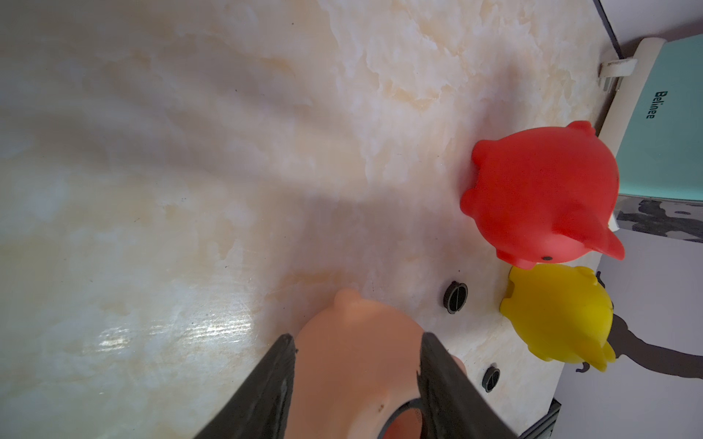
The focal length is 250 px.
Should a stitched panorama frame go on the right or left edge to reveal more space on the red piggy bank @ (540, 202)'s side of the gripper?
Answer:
right
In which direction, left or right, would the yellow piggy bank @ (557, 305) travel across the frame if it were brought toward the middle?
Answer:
left
